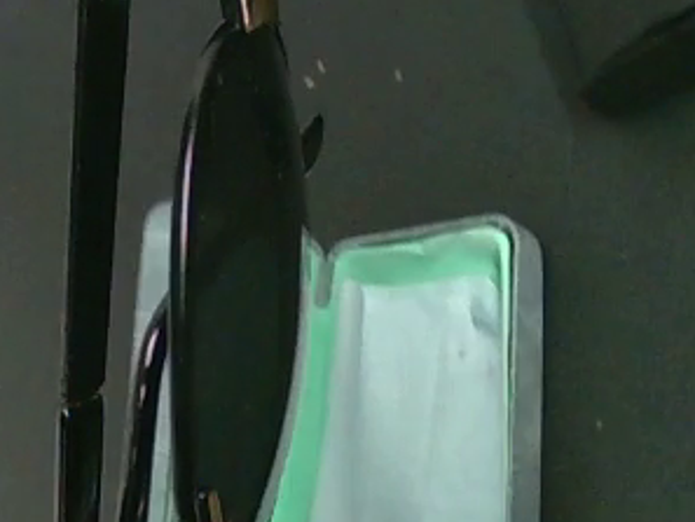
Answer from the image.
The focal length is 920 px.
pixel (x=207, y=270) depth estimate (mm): 97
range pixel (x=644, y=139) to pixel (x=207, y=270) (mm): 189
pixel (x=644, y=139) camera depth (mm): 259
